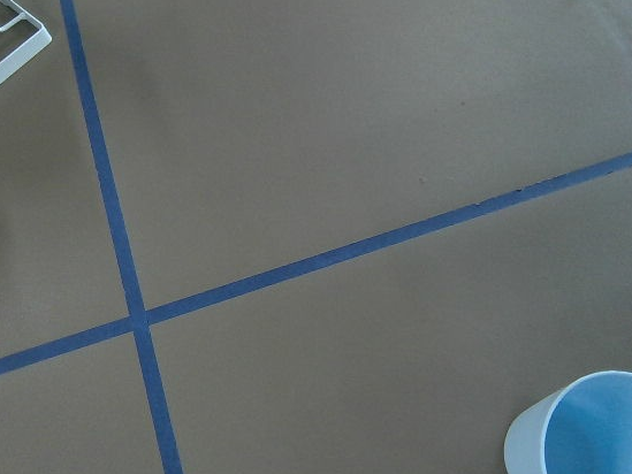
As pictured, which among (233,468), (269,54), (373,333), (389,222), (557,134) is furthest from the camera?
(269,54)

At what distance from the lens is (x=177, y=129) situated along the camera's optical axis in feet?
1.244

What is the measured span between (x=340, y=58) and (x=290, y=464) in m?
0.281

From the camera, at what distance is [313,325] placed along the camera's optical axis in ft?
1.073

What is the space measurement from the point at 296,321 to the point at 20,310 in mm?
171

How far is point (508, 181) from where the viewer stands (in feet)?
1.184

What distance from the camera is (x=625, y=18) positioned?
1.349 ft

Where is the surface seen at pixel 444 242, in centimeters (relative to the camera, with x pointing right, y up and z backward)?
(8.4, -0.3, -34.6)

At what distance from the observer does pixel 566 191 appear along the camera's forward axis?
358 millimetres

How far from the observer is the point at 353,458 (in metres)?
0.299

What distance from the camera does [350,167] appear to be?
0.367m

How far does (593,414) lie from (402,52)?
0.904 feet

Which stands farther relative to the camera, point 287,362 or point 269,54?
point 269,54

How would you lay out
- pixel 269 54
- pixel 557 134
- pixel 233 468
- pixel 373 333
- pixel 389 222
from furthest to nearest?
1. pixel 269 54
2. pixel 557 134
3. pixel 389 222
4. pixel 373 333
5. pixel 233 468

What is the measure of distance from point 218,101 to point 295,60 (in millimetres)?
66

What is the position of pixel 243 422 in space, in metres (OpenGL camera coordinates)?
(-0.042, -0.107, -0.307)

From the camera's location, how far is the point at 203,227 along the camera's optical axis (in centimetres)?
35.2

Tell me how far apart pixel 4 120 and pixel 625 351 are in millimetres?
440

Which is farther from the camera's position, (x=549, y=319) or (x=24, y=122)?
(x=24, y=122)

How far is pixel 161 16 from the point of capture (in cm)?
41.6

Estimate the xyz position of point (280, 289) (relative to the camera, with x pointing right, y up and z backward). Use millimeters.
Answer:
(-22, -33, -336)

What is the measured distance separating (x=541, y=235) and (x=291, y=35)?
23.3 centimetres

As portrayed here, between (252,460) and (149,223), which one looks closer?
(252,460)
